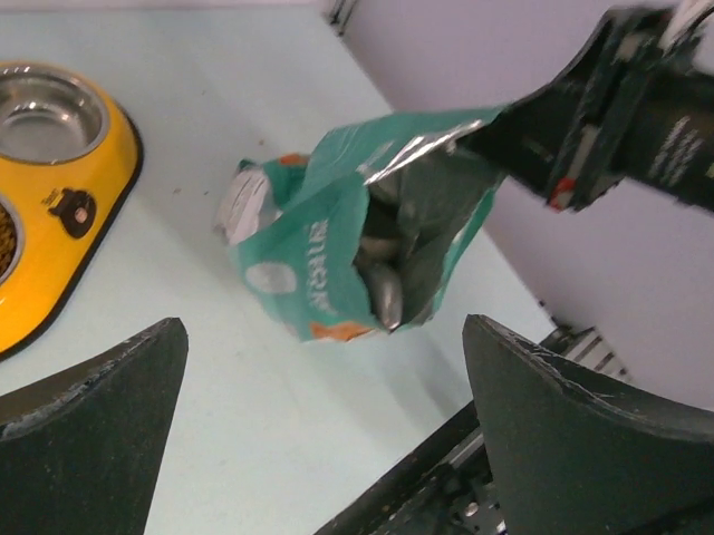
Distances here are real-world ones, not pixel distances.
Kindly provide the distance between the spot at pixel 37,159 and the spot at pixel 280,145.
Approximately 30.9 cm.
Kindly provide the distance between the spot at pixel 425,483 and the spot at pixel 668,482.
Approximately 50.8 cm.
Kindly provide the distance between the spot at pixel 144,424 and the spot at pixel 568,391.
Approximately 9.4 cm.
